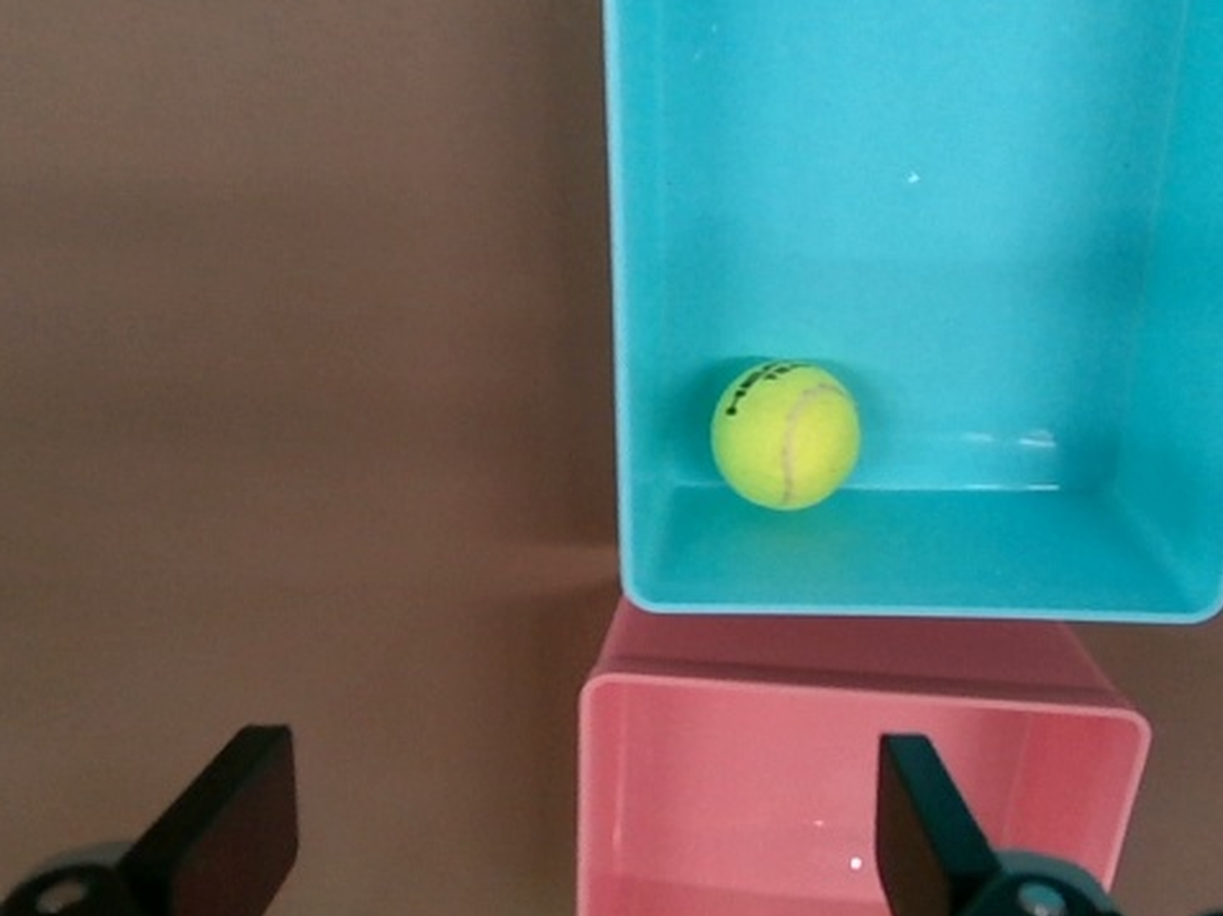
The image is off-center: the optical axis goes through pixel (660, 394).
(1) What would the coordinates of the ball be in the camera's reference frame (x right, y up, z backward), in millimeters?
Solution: (54, -17, -421)
